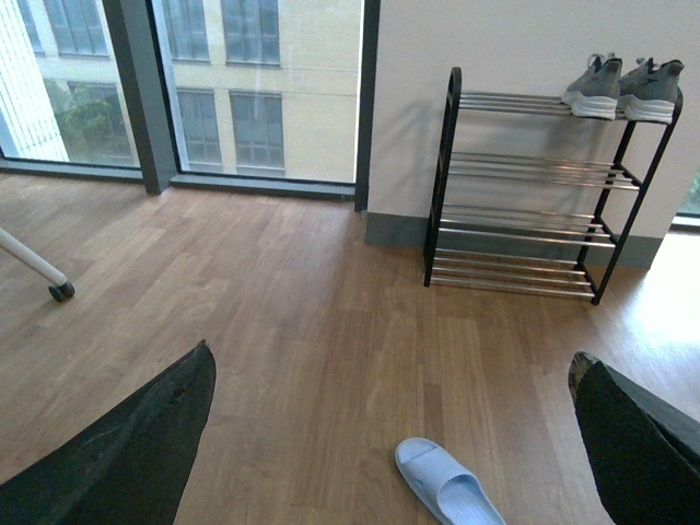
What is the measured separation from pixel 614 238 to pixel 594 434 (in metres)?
1.283

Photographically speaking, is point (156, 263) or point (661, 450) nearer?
point (661, 450)

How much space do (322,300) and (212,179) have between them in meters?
0.925

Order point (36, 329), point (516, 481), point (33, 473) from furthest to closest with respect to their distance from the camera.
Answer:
point (36, 329), point (516, 481), point (33, 473)

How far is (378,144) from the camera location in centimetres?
122.5

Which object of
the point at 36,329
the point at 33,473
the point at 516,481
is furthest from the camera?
the point at 36,329

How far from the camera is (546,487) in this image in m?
0.721

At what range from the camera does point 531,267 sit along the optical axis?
129.8 cm

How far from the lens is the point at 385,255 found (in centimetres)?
133.8

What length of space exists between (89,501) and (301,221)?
1480 mm

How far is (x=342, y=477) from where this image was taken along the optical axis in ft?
2.384

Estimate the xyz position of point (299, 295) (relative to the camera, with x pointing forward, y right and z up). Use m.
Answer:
(1.151, -0.133, -0.071)

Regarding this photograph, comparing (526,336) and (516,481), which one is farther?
(526,336)

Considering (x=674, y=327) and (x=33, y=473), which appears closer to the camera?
(x=33, y=473)

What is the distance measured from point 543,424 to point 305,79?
4.502 ft

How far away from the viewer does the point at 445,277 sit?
1.237 meters

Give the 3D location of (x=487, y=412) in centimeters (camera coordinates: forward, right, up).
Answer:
(84.7, 26.8, -28.1)

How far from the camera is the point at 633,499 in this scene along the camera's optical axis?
0.260 ft

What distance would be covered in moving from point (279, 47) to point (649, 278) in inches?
56.02

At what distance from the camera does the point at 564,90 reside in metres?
1.071

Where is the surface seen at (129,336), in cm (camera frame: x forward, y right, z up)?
(100.6, -51.0, -15.7)

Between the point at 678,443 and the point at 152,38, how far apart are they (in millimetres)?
1903

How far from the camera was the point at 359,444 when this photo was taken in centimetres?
78.1
